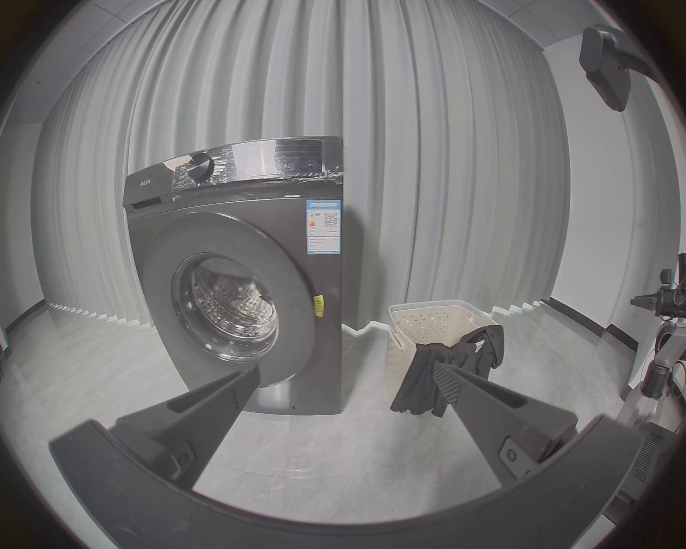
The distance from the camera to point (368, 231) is 89.4 centimetres.
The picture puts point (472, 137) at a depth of 76.7 centimetres.
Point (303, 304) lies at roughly 36.7 centimetres from the camera.
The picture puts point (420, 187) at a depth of 91.4 centimetres.
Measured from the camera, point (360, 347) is 96.3 centimetres away.
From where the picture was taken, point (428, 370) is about 45.3 centimetres away.
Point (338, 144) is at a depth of 31.4 centimetres.
